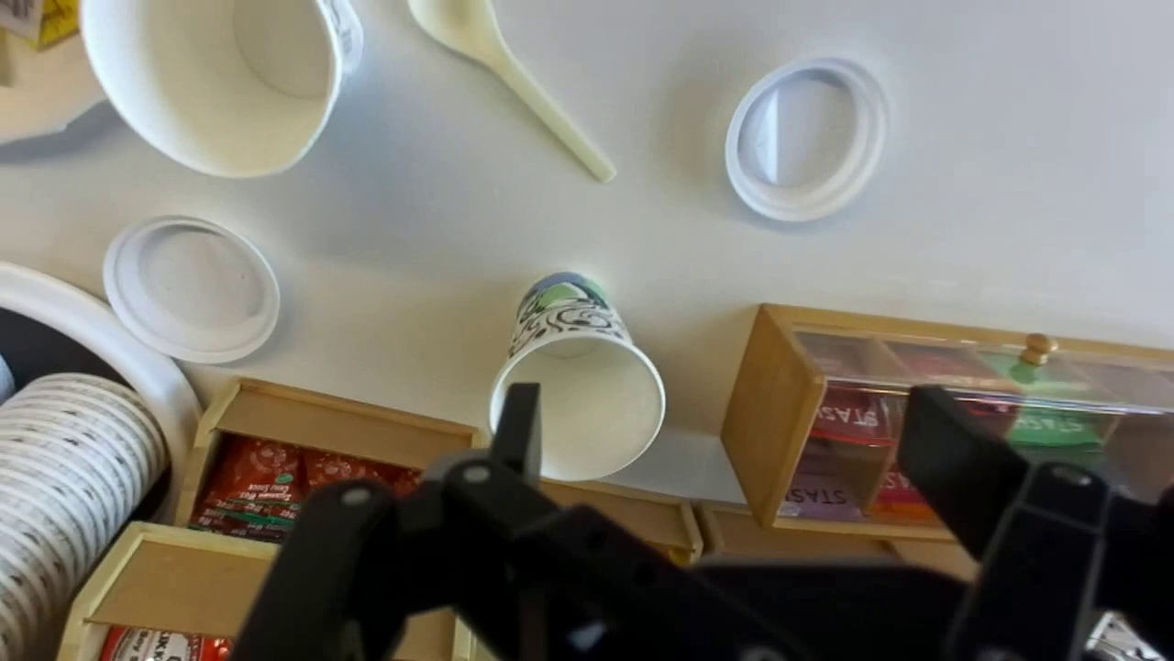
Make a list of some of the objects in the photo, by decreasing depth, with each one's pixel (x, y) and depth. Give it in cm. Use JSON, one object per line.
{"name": "wooden tray", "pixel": [732, 531], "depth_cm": 50.7}
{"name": "wooden tray", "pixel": [248, 408], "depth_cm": 41.9}
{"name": "white plastic lid", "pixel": [194, 290], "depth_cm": 40.4}
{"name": "red packet", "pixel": [844, 414], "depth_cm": 40.3}
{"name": "patterned paper cup", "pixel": [603, 399], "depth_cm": 39.8}
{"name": "red packet", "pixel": [250, 470], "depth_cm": 39.8}
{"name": "white plastic lid", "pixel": [756, 144], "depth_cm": 39.5}
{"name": "wooden tea box", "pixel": [814, 420], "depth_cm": 39.5}
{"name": "stack of paper cups", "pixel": [79, 453], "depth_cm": 36.0}
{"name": "wooden tray", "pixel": [153, 576], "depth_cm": 30.7}

